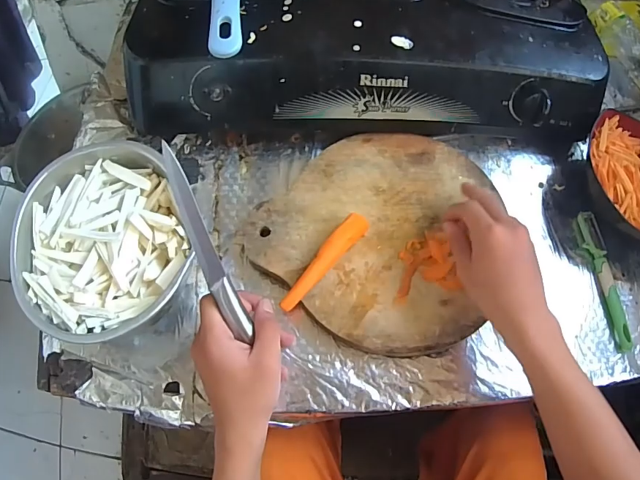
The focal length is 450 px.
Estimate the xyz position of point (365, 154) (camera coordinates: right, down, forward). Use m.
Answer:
(0.048, -0.093, 0.478)

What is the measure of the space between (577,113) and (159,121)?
1.644 feet

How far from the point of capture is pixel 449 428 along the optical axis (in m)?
0.569

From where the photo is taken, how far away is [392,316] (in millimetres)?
407

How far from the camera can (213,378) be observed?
0.339m

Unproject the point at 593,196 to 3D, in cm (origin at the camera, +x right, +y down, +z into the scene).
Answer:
(31.4, -5.1, 44.8)

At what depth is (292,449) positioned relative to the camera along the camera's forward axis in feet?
1.366

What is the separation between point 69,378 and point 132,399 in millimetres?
77

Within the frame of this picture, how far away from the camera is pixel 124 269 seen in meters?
0.378

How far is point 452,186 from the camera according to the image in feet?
1.528

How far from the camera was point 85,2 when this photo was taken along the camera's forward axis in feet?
2.589

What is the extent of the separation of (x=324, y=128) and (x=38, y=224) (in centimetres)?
33.7

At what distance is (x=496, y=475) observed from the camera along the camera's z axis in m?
0.422

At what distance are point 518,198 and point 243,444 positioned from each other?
1.290 feet

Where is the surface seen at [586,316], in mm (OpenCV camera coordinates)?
(286, 85, 421)

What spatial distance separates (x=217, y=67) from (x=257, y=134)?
0.102 metres

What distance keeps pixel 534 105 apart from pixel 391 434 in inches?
30.07

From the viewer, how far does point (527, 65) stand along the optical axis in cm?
43.4
